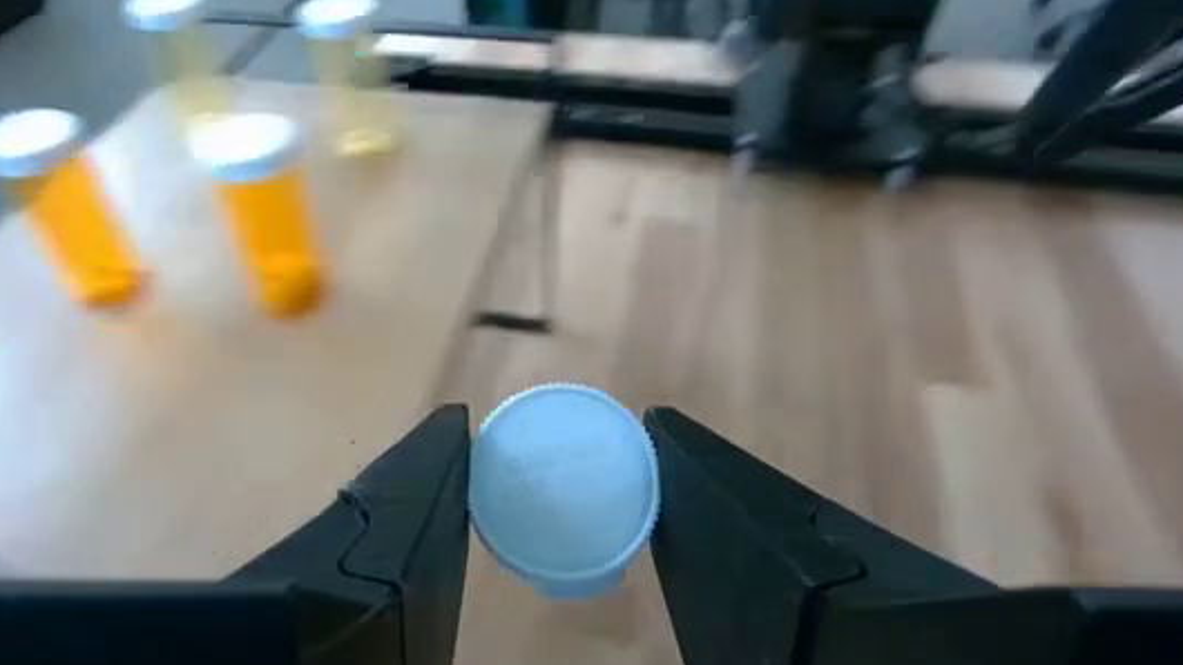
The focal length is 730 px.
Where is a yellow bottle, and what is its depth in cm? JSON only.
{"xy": [23, 146], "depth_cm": 20.7}
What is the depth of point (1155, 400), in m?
0.371
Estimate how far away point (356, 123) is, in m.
0.292
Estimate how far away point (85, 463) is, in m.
0.201
